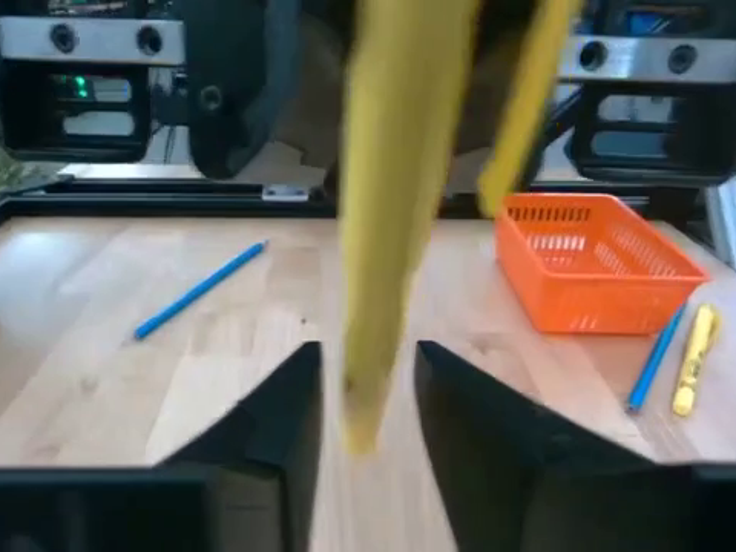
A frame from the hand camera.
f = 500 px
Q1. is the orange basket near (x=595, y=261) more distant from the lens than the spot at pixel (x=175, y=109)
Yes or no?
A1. yes

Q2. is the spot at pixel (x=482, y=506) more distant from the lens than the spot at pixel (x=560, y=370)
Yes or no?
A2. no

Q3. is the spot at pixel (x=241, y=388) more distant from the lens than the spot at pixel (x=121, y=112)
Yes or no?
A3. yes

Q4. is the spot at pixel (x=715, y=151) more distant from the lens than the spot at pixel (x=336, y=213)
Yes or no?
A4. no

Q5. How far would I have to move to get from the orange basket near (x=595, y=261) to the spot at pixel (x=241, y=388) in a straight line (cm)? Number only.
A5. 34.0

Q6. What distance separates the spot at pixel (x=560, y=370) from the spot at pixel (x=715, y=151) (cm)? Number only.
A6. 23.4

